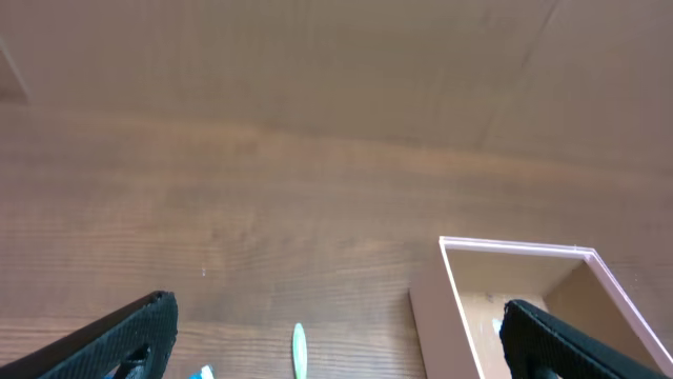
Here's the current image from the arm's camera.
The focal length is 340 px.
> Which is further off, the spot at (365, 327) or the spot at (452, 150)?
The spot at (452, 150).
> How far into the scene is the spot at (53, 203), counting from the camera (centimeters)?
Around 43.1 cm.
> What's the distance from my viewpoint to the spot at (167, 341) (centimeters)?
Around 9.1 cm.
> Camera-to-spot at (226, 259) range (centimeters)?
Around 41.4 cm.
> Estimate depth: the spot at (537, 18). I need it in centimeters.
Around 52.0 cm.
